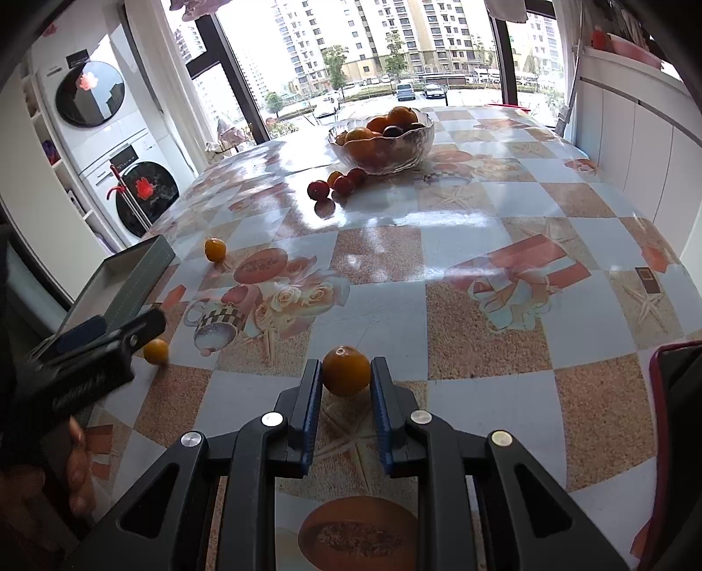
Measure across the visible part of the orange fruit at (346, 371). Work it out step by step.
Real size ≈ 2.2 cm
Edge pixels: (346, 346), (346, 396)
Size in the image = 396 − 346 = 50 px
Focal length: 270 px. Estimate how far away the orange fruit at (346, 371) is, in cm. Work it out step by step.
Distance from the camera = focal length × real size ÷ size in the image = 270 × 2.2 ÷ 50 = 11.9 cm
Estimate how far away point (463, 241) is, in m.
0.17
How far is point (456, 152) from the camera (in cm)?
27.3
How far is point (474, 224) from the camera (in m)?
0.18
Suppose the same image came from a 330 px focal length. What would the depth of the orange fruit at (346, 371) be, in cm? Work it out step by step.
Distance from the camera = focal length × real size ÷ size in the image = 330 × 2.2 ÷ 50 = 14.5 cm
